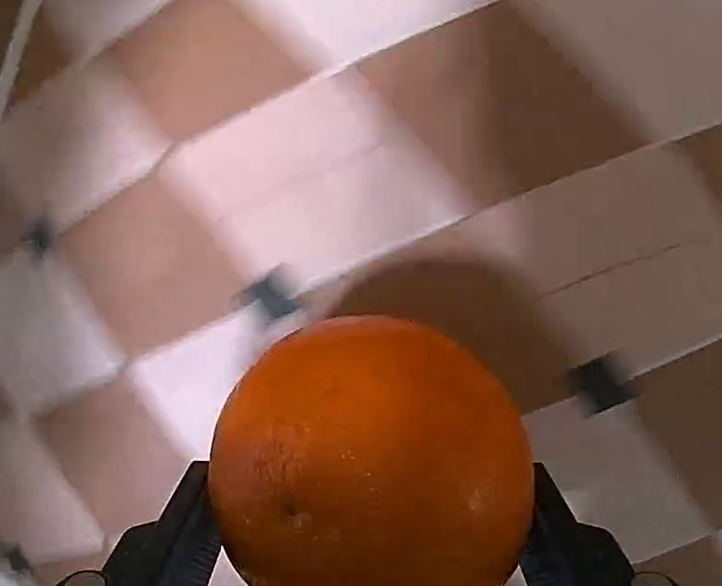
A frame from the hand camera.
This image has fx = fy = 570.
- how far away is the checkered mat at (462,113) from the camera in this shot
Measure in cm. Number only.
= 14.6
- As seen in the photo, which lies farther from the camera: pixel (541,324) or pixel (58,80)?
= pixel (58,80)
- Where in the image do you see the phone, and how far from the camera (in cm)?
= no phone in this image
